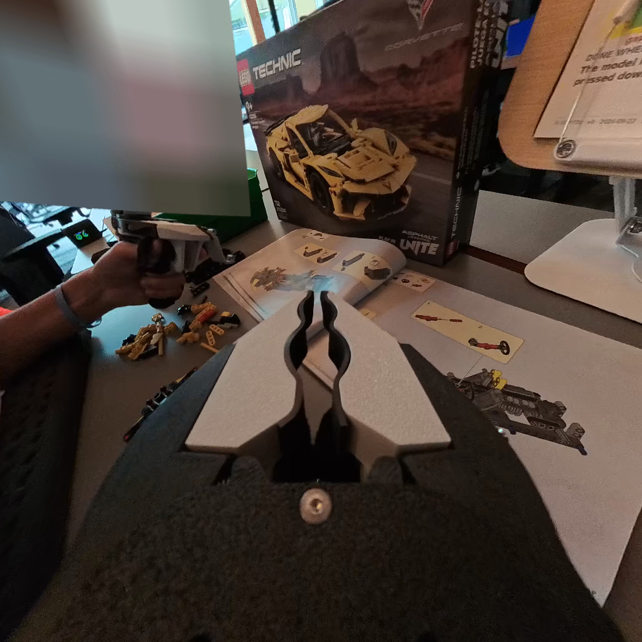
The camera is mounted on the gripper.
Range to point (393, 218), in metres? That's 0.359 metres.
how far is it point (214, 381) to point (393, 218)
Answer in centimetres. Looks like 34.4 centimetres.
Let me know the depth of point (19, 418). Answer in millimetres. It's about 300 millimetres away.
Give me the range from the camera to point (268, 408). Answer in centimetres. 7.3 centimetres.
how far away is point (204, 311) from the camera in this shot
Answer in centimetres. I'd estimate 39.4 centimetres.
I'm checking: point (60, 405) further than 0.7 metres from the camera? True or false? False.
